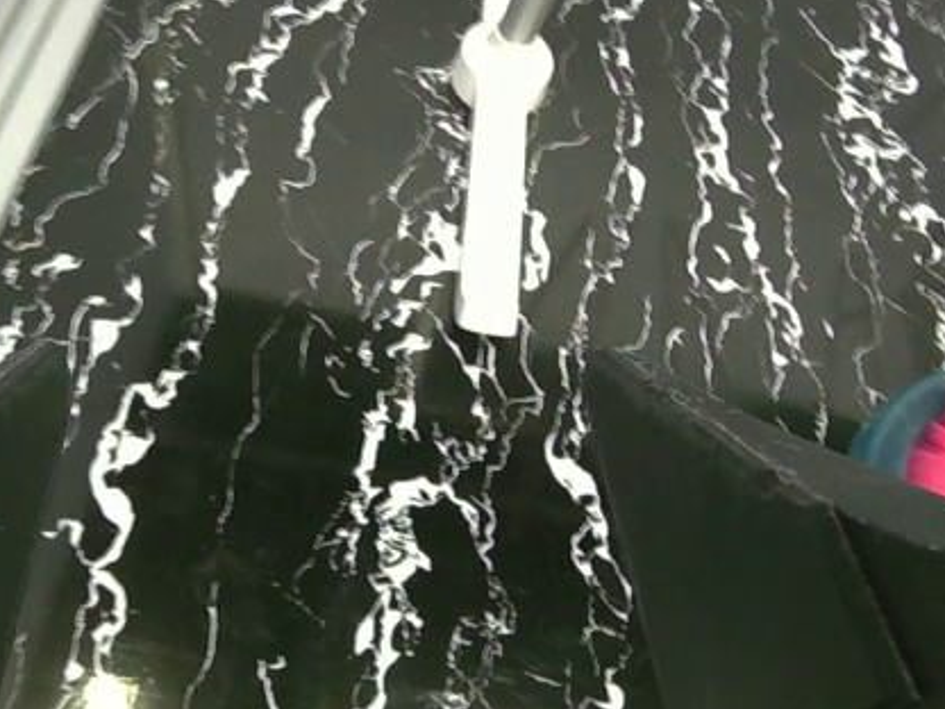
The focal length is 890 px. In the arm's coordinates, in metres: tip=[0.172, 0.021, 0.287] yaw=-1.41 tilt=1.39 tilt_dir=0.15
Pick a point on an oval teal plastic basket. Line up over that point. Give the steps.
Oval teal plastic basket: at (891, 432)
Going straight down, the gripper lands at: (286, 610)
Offset right in the picture ≈ 0.266 m
Offset up in the picture ≈ 0.070 m
Picture right, in the arm's axes = (cos(yaw), sin(yaw)) = (cos(-1.41), sin(-1.41)) = (0.160, -0.987)
Picture up, in the arm's axes = (-sin(yaw), cos(yaw)) = (0.987, 0.160)
Move = offset right · picture right + offset up · picture up = 0.266 · (0.160, -0.987) + 0.070 · (0.987, 0.160) = (0.112, -0.251) m
New position = tip + move = (0.172, 0.021) + (0.112, -0.251) = (0.284, -0.230) m
Distance to move = √(0.112² + (-0.251)²) = 0.275 m
Lined up already (within 0.02 m)? 0.275 ≥ 0.02, so no
